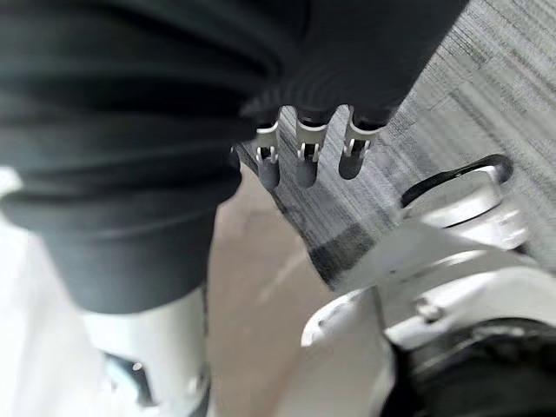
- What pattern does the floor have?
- Streaky grey lines
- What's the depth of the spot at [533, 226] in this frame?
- 19.4 in.
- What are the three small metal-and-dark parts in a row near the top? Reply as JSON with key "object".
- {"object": "robot fingers"}
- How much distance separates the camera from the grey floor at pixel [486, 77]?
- 20.0 in.
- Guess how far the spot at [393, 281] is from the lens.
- 5.5 in.
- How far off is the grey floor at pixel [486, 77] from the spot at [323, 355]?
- 25.6 in.
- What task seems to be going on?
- The task isn't clear, but a robot hand is held out above the floor and a brown surface.
